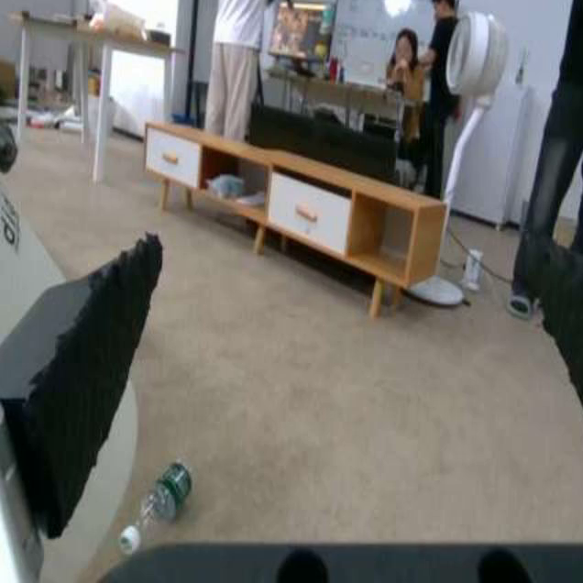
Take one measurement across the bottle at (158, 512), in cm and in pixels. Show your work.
True span: about 6.1 cm
Opposite edges: (142, 500), (170, 521)
Apparent span = sqrt((170 - 142)^2 + (521 - 500)^2) = 35 px
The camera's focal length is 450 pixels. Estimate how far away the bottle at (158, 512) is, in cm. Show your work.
Depth = focal length * true span / apparent span = 450 * 6.1 / 35 = 78.4 cm
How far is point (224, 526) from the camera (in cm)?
86.2
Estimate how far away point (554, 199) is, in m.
2.101
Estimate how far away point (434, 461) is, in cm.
114.4
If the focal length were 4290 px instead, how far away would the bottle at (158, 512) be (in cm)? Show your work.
Depth = focal length * true span / apparent span = 4290 * 6.1 / 35 = 747.7 cm
